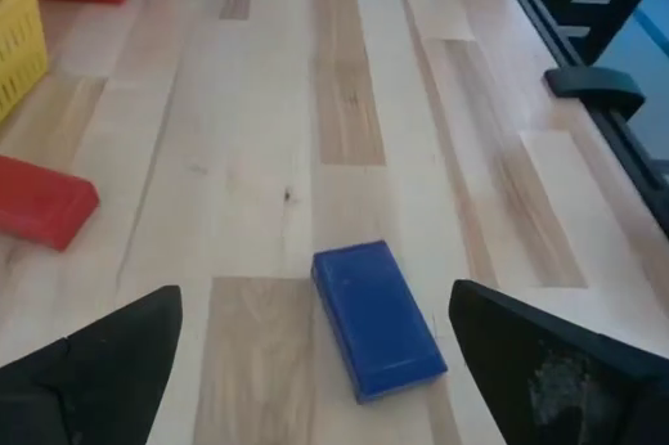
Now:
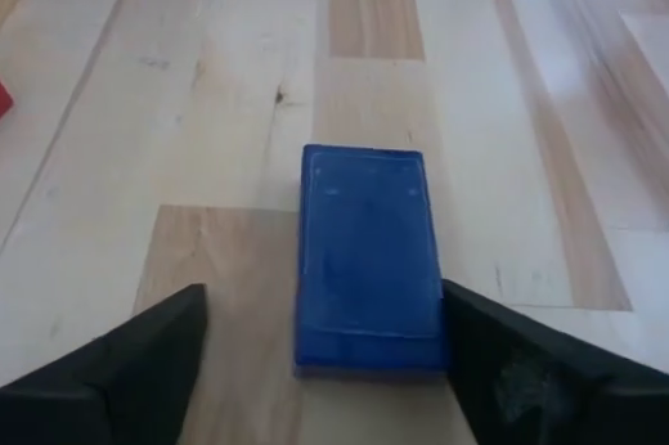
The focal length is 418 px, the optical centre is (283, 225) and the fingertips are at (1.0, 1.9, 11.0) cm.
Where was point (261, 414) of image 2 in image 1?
[291, 411]
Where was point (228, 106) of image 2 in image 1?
[252, 203]
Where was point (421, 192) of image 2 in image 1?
[394, 268]
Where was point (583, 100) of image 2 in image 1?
[492, 199]
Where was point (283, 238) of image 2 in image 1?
[296, 297]
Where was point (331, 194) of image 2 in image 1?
[345, 284]
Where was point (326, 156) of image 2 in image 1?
[333, 257]
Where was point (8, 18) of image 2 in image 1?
[84, 135]
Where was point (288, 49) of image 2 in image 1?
[291, 158]
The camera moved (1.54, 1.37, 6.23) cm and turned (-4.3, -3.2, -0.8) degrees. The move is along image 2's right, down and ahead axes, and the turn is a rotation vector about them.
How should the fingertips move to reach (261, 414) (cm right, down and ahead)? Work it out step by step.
In image 1: (291, 411)
Lens distortion: small
Without the rotation = (291, 411) rotated by (4.3, 3.2, 0.8) degrees = (312, 375)
Parallax in x = 312 - 261 = 51 px
Pixels from centre = 312 - 283 = 29 px
Depth = (focal length * move right - pixels from centre * move ahead) / parallax = (418 * 1.54 - 29 * 6.23) / 51 = (643.72 - 180.67) / 51 = 463.05 / 51 = 9.1 cm
Right of the camera = (x - centre x) * depth / focal length = (261 - 283) * 9.1 / 418 = -0.5 cm
Down from the camera = (y - centre y) * depth / focal length = (414 - 225) * 9.1 / 418 = 4.1 cm
From the fingertips = (right, down, depth) - fingertips = (-0.5, 4.1, 9.1) - (1.0, 1.9, 11.0) = (-1.5, 2.2, -1.9) cm
Between the fingers? maybe
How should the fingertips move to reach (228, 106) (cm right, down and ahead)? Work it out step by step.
In image 1: (252, 203)
Lens distortion: small
Without the rotation = (252, 203) rotated by (4.3, 3.2, 0.8) degrees = (276, 171)
Parallax in y = 171 - 106 = 65 px
Pixels from centre = 171 - 225 = -54 px
Depth = (focal length * move down - pixels from centre * move ahead) / parallax = (418 * 1.37 - (-54) * 6.23) / 65 = (572.66 - (-336.42)) / 65 = 909.08 / 65 = 14.0 cm
Right of the camera = (x - centre x) * depth / focal length = (228 - 283) * 14.0 / 418 = -1.8 cm
Down from the camera = (y - centre y) * depth / focal length = (106 - 225) * 14.0 / 418 = -4.0 cm
From the fingertips = (right, down, depth) - fingertips = (-1.8, -4.0, 14.0) - (1.0, 1.9, 11.0) = (-2.8, -5.9, 3.0) cm
Between the fingers? no
